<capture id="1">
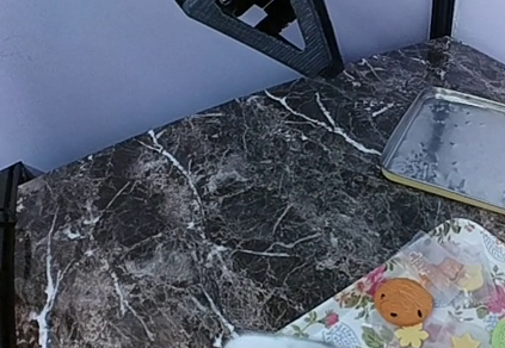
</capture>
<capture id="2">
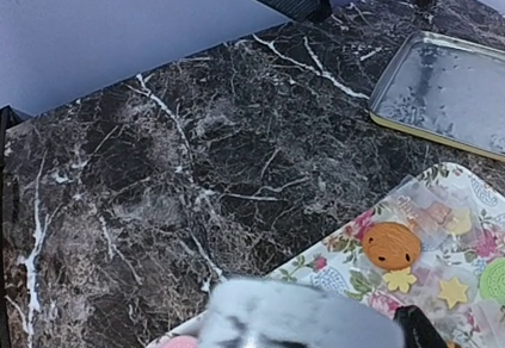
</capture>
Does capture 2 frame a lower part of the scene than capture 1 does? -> Yes
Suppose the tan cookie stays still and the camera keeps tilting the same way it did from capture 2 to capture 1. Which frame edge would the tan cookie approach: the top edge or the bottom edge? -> The bottom edge
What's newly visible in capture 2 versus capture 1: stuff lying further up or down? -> Down
